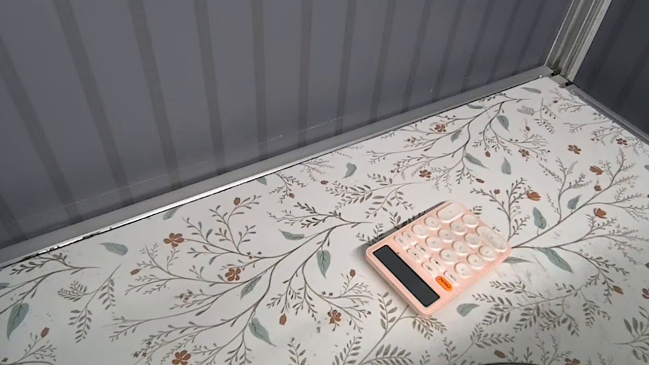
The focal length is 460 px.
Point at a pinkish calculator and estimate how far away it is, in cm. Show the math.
Pixel: (431, 257)
Opposite edges: (414, 219), (465, 289)
Apparent size = sqrt((465 - 414)^2 + (289 - 219)^2) = 87 px
True size: about 8.6 cm
Distance = focal length * true size / apparent size = 460 * 8.6 / 87 = 45.5 cm
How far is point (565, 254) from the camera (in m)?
0.482
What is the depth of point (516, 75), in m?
0.719
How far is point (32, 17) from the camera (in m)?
0.358
